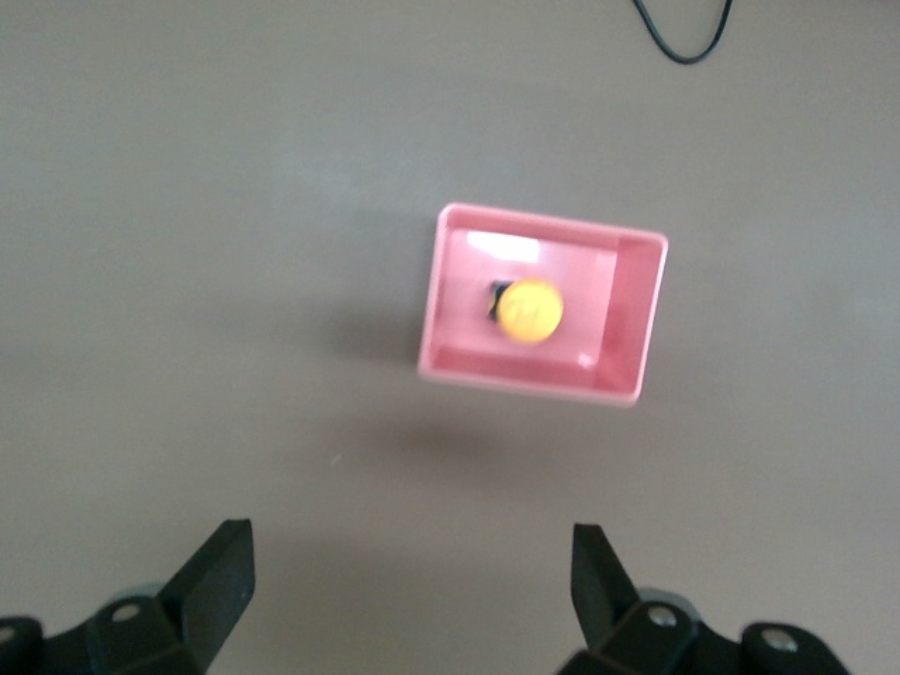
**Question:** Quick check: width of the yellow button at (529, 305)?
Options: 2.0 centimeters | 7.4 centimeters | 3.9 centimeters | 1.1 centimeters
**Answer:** 3.9 centimeters

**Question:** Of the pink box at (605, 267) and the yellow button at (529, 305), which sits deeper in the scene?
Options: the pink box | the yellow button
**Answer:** the pink box

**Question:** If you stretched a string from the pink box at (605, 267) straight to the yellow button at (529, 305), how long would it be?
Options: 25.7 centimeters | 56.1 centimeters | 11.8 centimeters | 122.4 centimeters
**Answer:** 11.8 centimeters

